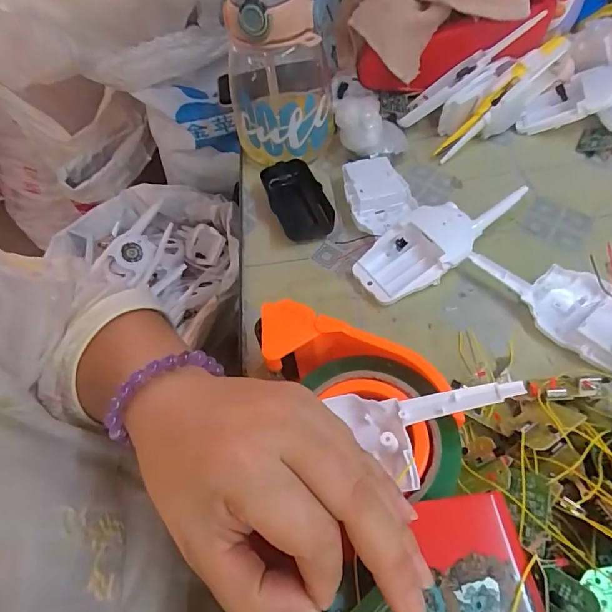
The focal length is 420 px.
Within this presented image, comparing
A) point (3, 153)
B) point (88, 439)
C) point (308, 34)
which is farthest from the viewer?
point (3, 153)

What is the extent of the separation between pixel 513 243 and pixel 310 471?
1.100 feet

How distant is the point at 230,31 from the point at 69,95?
2.022ft

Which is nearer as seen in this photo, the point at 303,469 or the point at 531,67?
the point at 303,469

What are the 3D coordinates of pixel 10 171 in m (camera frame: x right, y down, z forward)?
(-0.944, -0.430, 1.346)

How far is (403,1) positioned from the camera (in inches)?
16.90

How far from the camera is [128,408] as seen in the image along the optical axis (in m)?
0.208

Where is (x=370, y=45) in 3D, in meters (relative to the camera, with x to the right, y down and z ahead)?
(0.072, -0.291, 0.470)

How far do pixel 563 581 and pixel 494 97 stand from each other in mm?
427

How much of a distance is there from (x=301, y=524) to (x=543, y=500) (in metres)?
0.168

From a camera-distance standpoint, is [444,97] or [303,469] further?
[444,97]

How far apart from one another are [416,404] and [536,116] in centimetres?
42.4

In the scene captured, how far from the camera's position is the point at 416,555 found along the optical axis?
15.8cm

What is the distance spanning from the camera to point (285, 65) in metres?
0.607

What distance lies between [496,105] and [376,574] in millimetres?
456

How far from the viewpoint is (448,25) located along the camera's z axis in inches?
17.82

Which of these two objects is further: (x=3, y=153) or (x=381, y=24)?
(x=3, y=153)

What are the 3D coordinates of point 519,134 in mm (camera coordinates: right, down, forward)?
(244, -195, 479)

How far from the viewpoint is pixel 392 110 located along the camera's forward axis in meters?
0.492

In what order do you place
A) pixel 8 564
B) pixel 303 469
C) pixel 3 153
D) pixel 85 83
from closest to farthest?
pixel 303 469 < pixel 8 564 < pixel 85 83 < pixel 3 153

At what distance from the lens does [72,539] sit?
0.759 feet

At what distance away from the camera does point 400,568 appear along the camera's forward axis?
14.4 cm

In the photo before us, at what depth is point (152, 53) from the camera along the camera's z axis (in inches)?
25.03
